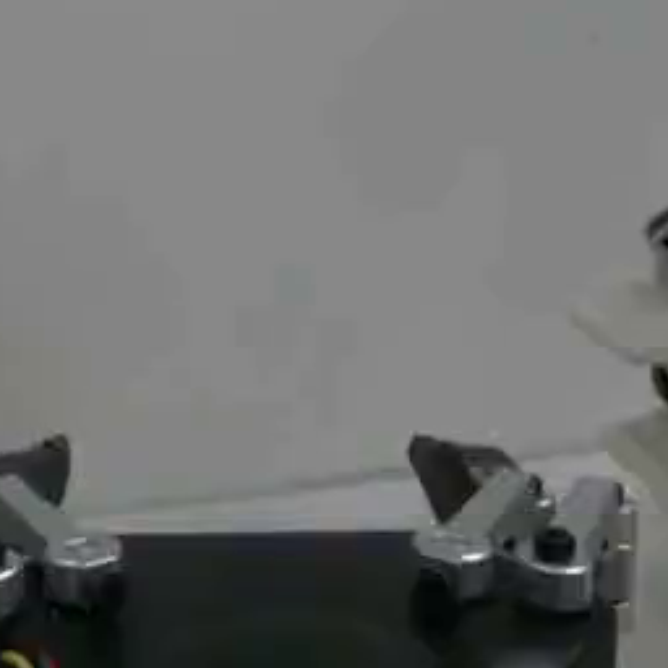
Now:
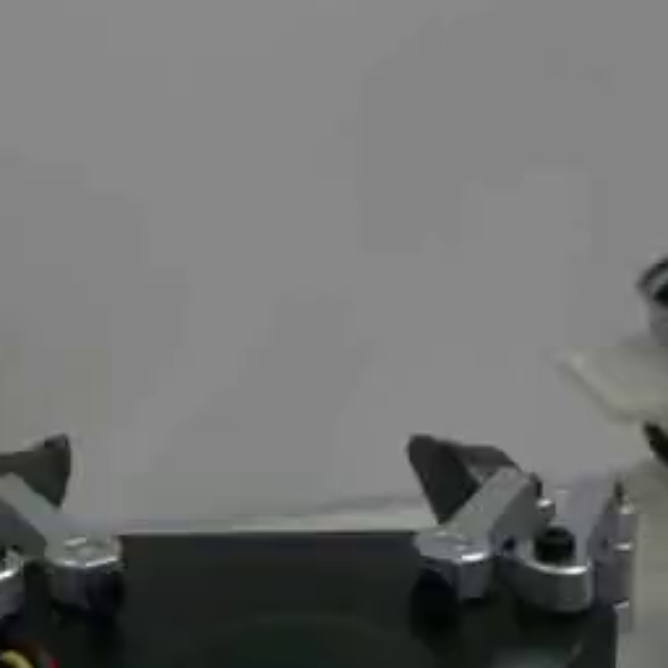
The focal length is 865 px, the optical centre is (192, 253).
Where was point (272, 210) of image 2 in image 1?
[266, 182]
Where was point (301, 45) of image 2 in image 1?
[291, 15]
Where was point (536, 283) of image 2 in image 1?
[533, 249]
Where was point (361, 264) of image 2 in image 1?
[357, 235]
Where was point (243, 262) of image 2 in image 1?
[239, 236]
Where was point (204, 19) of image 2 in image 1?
out of view
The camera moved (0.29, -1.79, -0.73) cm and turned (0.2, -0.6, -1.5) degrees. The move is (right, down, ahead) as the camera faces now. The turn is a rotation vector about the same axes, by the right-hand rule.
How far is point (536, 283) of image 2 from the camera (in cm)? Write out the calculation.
Same point in image 1: (533, 249)
Lens distortion: small
With the camera's turn undone = (533, 249) rotated by (-0.2, 0.6, 1.5) degrees = (543, 261)
Parallax in y = 261 − 283 = -22 px
Pixels from centre = 261 − 253 = 8 px
Depth = (focal length × move down − pixels from centre × move ahead) ÷ parallax = (865 × (-1.79) − 8 × (-0.73)) ÷ (-22) = (-1548.35 − (-5.84)) ÷ (-22) = -1542.51 ÷ (-22) = 70.1 cm
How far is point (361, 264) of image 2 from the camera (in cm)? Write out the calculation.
Same point in image 1: (357, 235)
Lens distortion: small
With the camera's turn undone = (357, 235) rotated by (-0.2, 0.6, 1.5) degrees = (367, 242)
Parallax in y = 242 − 264 = -22 px
Pixels from centre = 242 − 253 = -11 px
Depth = (focal length × move down − pixels from centre × move ahead) ÷ parallax = (865 × (-1.79) − (-11) × (-0.73)) ÷ (-22) = (-1548.35 − 8.03) ÷ (-22) = -1556.38 ÷ (-22) = 70.7 cm
